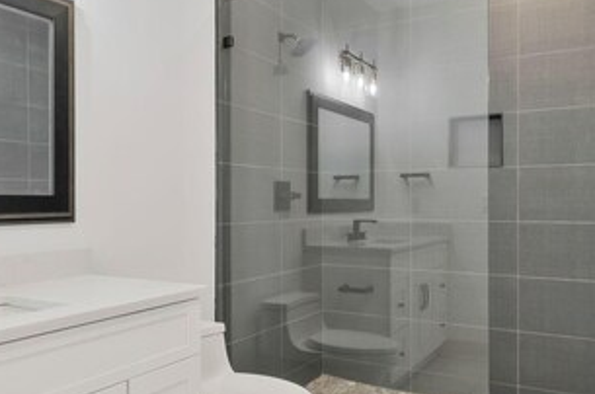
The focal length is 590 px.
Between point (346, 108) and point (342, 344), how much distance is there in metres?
1.12

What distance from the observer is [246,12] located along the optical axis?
2859 mm

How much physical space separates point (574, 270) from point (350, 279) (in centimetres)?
116

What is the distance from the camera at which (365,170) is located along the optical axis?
2651 mm

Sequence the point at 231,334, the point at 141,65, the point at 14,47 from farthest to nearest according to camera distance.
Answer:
the point at 231,334
the point at 141,65
the point at 14,47

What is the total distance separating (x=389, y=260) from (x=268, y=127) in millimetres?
861

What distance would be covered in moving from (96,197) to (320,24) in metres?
1.34

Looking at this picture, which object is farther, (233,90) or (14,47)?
(233,90)

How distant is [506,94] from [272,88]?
4.14 ft

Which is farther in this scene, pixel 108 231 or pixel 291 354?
pixel 291 354

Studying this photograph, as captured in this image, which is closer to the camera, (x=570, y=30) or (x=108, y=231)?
(x=108, y=231)

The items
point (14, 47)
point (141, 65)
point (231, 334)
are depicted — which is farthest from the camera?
point (231, 334)

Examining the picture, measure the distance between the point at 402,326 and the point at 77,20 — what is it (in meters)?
1.82

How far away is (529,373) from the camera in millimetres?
3072

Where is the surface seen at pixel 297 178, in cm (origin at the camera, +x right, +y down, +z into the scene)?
(0, -9, 283)

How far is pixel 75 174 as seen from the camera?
1.99 meters

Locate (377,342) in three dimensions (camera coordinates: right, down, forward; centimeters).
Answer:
(37, 67, 270)

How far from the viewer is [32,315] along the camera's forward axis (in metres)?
1.35

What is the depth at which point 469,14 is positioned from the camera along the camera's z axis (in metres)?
2.40

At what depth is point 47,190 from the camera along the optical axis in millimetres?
1900

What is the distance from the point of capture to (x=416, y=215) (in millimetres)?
2520

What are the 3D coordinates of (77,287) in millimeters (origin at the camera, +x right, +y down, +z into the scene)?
(-671, 276, 1769)

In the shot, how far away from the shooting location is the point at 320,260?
2.84 meters
